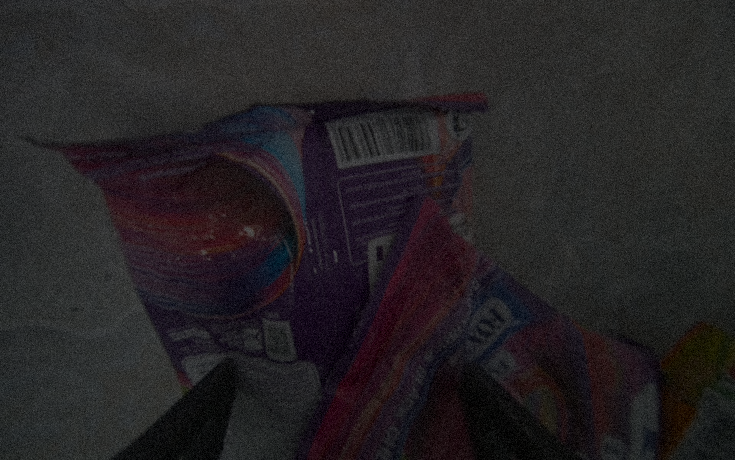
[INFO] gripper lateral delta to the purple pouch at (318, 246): 0.011m left
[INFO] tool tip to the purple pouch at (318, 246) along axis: 0.006m
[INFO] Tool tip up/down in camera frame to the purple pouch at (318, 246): up
